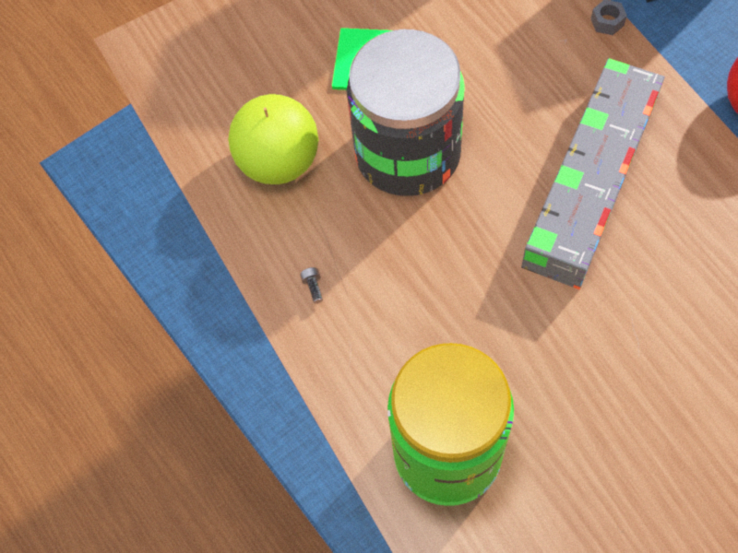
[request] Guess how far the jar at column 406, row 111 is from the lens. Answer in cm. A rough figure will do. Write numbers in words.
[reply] sixty-seven centimetres
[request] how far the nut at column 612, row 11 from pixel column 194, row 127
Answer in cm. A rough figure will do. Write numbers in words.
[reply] thirty-eight centimetres
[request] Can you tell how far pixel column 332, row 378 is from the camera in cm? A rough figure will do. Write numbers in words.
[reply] seventy-one centimetres
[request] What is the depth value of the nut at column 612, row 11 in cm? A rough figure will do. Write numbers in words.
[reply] eighty-three centimetres
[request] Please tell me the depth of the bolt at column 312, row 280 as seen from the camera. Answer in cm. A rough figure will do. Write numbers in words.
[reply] seventy-three centimetres
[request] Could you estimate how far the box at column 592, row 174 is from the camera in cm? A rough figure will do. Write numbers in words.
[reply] seventy-three centimetres
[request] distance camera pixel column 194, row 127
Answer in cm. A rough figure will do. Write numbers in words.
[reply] eighty-one centimetres
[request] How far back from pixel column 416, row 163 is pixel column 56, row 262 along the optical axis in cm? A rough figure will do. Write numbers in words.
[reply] eighty-five centimetres
